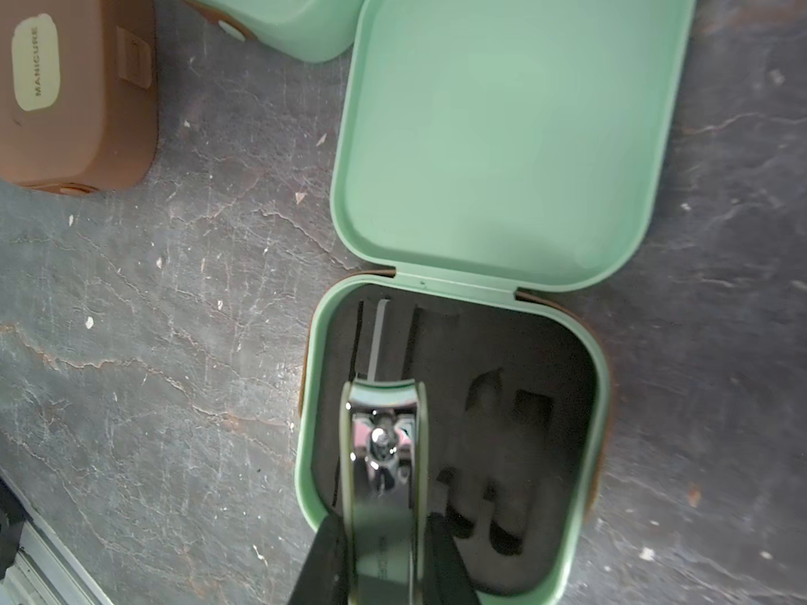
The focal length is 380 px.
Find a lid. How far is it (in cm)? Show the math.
Location: (507, 109)
Endpoints: (345, 104), (662, 153)
Apparent span = √((662 - 345)² + (153 - 104)²) = 321 px
Real span ≈ 11.5 cm
Depth = focal length × real span / apparent span = 380 × 11.5 / 321 = 13.6 cm
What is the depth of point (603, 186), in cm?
12.8
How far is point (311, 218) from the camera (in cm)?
17.2
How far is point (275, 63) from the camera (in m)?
0.172
